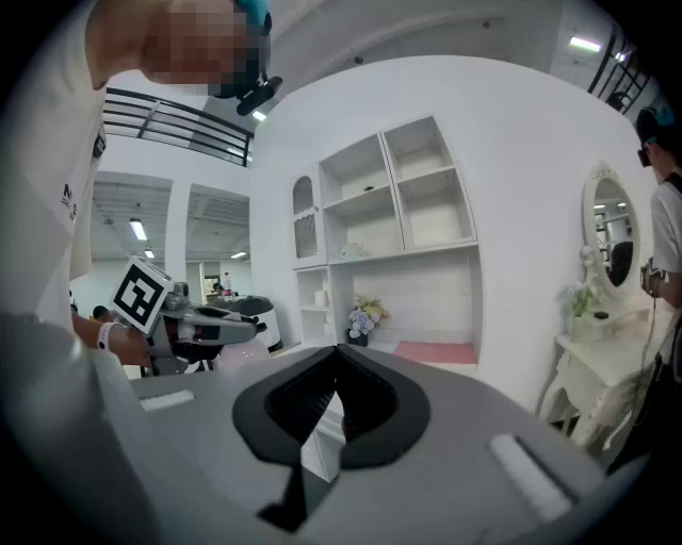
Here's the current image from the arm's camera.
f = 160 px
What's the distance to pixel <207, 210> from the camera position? ~203.9 cm.
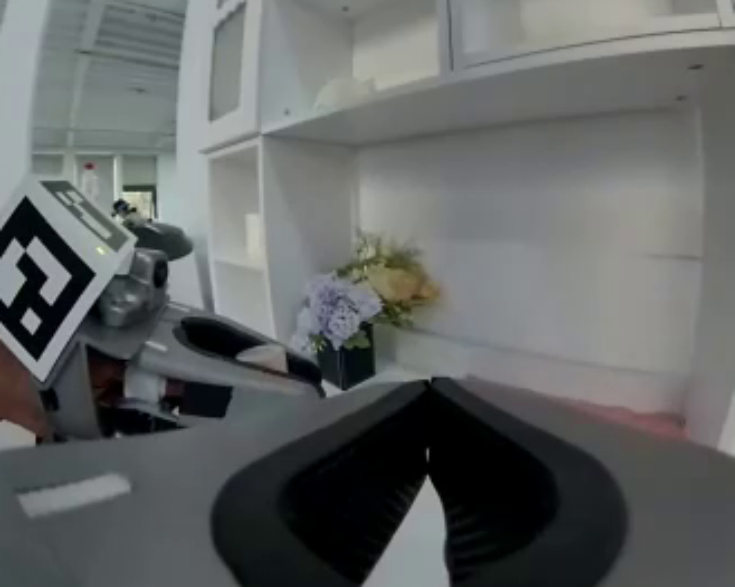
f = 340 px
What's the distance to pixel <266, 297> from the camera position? ~67.8 cm.
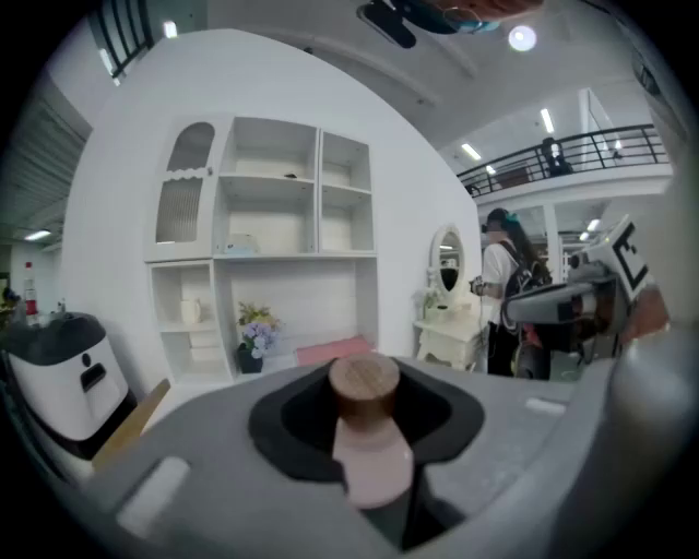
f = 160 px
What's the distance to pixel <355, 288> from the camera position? ~102.9 cm.
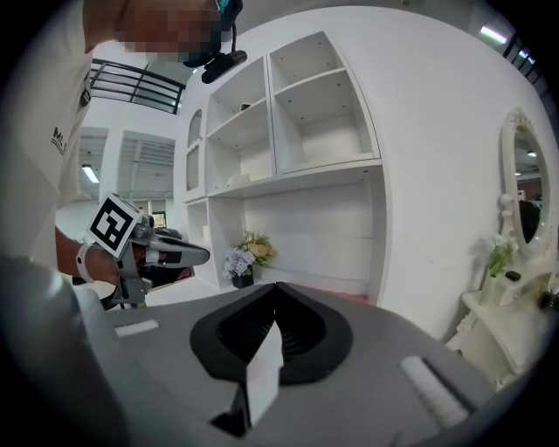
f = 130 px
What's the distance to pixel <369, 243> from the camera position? ~48.6 cm.
